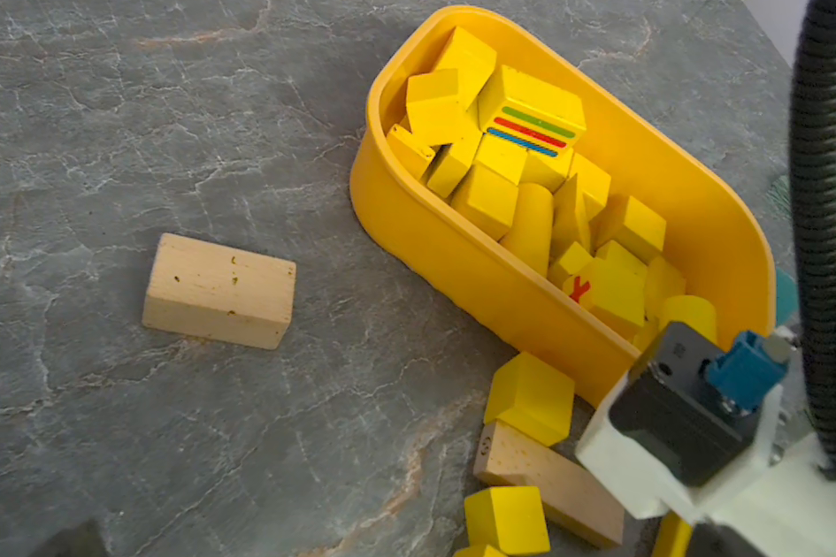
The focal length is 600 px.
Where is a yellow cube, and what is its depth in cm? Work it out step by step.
Location: (533, 391)
Endpoints: (492, 383), (572, 412)
Span in the image = √((572 − 492)² + (412 − 383)²) = 85 px
Actual span ≈ 3.9 cm
Distance = focal length × actual span ÷ span in the image = 600 × 3.9 ÷ 85 = 27.5 cm
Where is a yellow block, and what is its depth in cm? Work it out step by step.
Location: (503, 512)
Endpoints: (466, 526), (545, 517)
Span in the image = √((545 − 466)² + (526 − 517)²) = 80 px
Actual span ≈ 3.4 cm
Distance = focal length × actual span ÷ span in the image = 600 × 3.4 ÷ 80 = 25.5 cm
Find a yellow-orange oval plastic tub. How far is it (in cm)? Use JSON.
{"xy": [716, 243], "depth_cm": 37.8}
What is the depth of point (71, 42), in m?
0.321
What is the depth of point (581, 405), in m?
0.329
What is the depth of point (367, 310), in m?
0.308
